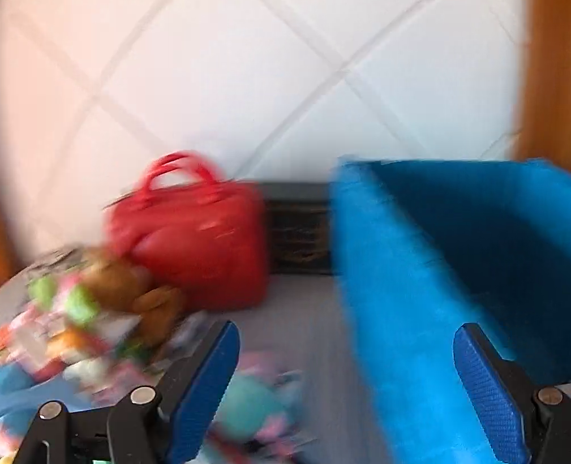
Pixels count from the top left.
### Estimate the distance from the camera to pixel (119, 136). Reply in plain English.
Along the camera's viewing axis, pixel (119, 136) is 28in out.

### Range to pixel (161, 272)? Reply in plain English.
Judging by eye, pixel (161, 272) is 22in from the camera.

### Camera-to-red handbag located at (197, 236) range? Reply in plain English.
In camera coordinates, the red handbag located at (197, 236) has a depth of 21in.

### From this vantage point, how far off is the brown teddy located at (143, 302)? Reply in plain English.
The range from the camera to the brown teddy located at (143, 302) is 20in.

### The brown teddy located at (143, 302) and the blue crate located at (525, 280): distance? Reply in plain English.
As the crow flies, the brown teddy located at (143, 302) to the blue crate located at (525, 280) is 26in.

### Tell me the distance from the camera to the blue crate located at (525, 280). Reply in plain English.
The image puts the blue crate located at (525, 280) at a depth of 21in.

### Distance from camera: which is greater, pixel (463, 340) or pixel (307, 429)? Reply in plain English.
Seen from the camera, of pixel (463, 340) and pixel (307, 429) the further one is pixel (307, 429).

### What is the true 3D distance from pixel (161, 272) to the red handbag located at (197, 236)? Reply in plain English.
Pixel (161, 272) and the red handbag located at (197, 236) are 4in apart.

